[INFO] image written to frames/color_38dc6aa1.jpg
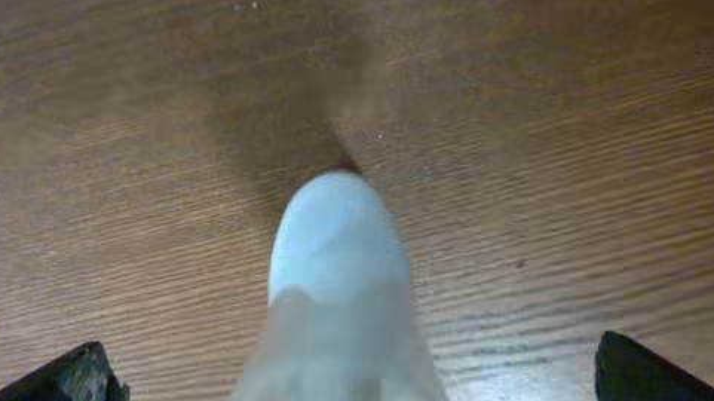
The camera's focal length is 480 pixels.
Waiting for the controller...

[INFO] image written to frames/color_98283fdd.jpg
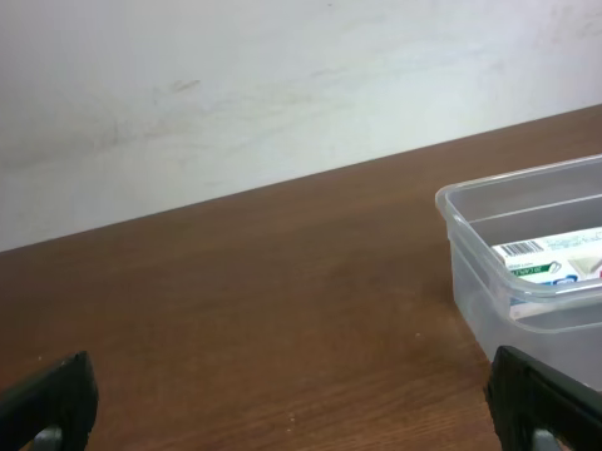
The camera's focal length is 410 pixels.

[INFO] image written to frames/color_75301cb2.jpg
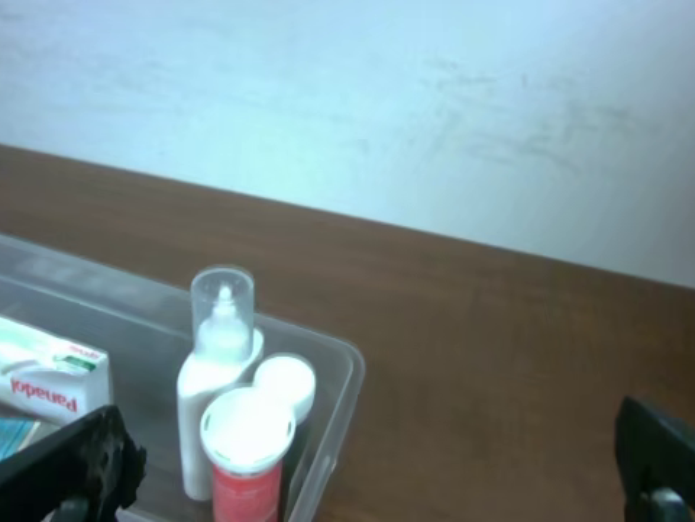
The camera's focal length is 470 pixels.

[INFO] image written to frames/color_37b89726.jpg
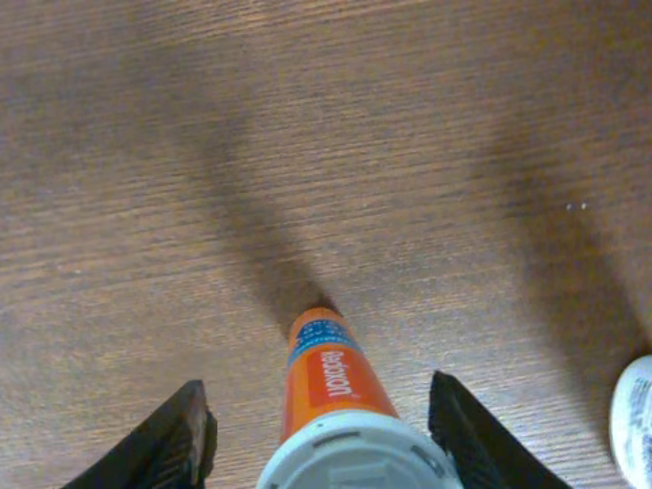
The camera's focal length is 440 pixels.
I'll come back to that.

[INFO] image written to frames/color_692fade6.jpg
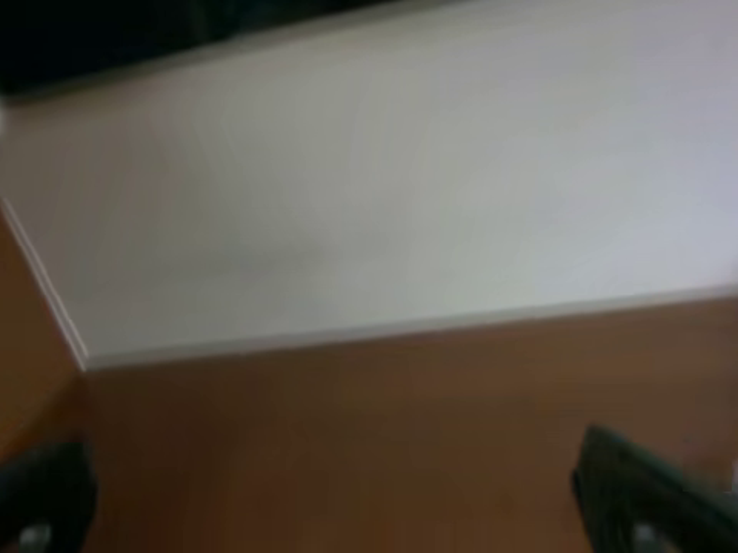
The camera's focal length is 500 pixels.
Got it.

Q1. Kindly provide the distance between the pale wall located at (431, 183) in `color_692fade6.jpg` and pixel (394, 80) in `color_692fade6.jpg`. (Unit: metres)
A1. 0.124 m

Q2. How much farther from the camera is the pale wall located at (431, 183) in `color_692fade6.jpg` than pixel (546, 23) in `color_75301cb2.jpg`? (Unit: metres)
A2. 0.121 m

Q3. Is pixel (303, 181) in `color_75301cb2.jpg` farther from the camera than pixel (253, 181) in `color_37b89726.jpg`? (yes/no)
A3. yes

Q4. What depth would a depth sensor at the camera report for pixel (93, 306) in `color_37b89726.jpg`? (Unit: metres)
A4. 0.196 m

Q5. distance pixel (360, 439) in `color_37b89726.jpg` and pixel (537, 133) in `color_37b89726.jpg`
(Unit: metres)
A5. 0.186 m

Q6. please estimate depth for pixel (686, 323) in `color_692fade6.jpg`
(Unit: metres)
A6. 0.593 m

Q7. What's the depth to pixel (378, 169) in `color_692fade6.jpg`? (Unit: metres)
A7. 0.595 m

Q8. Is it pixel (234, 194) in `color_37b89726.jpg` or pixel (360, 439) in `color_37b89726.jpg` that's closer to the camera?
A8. pixel (360, 439) in `color_37b89726.jpg`

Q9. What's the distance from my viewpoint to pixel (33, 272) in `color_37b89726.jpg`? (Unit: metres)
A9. 0.194 m

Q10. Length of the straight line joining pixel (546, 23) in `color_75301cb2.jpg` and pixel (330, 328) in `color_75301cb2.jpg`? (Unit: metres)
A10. 0.380 m

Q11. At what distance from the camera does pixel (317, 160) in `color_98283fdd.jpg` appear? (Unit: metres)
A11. 0.622 m

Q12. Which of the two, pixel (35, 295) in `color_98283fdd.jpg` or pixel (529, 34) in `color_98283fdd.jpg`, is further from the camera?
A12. pixel (529, 34) in `color_98283fdd.jpg`

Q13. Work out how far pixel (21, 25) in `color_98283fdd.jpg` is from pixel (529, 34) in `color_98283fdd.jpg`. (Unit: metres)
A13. 0.679 m

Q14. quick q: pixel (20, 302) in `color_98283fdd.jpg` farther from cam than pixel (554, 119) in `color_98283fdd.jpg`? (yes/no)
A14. no

